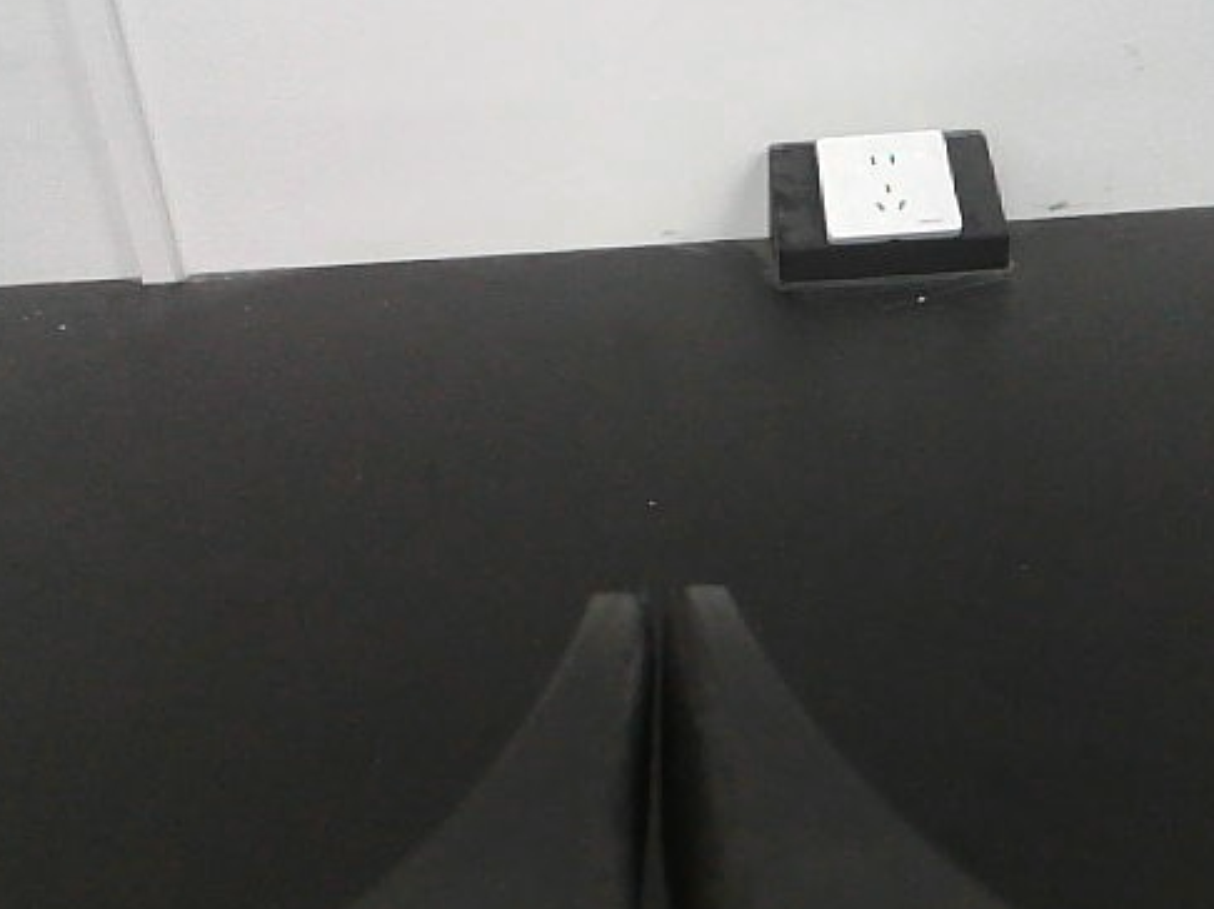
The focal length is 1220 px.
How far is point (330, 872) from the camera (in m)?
0.383
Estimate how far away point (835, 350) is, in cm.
69.6
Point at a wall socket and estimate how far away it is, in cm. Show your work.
Position in the image: (888, 183)
Edge pixels: (822, 191), (952, 182)
Size in pixels = √((952 - 822)² + (191 - 182)²) = 130 px
Real size ≈ 8.4 cm
Distance from the camera = focal length · real size / size in pixels = 1220 · 8.4 / 130 = 78.8 cm
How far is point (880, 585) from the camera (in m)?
0.494
